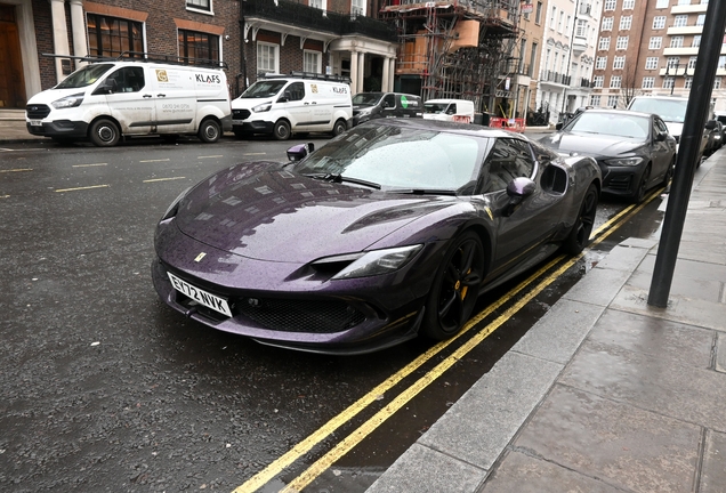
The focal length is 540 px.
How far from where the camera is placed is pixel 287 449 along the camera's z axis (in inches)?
94.3

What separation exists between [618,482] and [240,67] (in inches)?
989

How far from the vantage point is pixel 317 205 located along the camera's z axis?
11.0 feet

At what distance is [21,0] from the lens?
17.1m

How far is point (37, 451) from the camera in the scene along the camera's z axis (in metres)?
2.27

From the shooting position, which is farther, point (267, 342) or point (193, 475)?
point (267, 342)

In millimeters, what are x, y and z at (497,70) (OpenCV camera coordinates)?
(10286, -13525, 41219)

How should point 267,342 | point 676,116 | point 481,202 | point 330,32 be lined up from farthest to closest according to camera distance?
1. point 330,32
2. point 676,116
3. point 481,202
4. point 267,342

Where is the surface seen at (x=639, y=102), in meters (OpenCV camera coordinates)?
(7.31, -3.81, 14.19)

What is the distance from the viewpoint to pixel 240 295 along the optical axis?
2797mm

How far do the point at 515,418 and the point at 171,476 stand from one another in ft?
5.18

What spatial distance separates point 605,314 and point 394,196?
1.83 metres

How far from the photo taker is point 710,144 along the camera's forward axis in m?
18.9

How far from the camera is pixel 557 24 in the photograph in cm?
5275

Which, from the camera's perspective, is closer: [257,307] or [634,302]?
[257,307]

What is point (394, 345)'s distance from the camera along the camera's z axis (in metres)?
3.04

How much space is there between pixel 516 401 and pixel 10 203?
6.48m

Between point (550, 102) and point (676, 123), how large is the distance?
152 feet

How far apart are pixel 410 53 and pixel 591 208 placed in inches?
1226

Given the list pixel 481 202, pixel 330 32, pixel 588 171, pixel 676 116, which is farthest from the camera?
pixel 330 32

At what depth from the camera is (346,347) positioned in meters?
2.86

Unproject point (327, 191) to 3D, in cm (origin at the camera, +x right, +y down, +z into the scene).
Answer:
(-24, -38, 365)

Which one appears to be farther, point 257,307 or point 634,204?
point 634,204
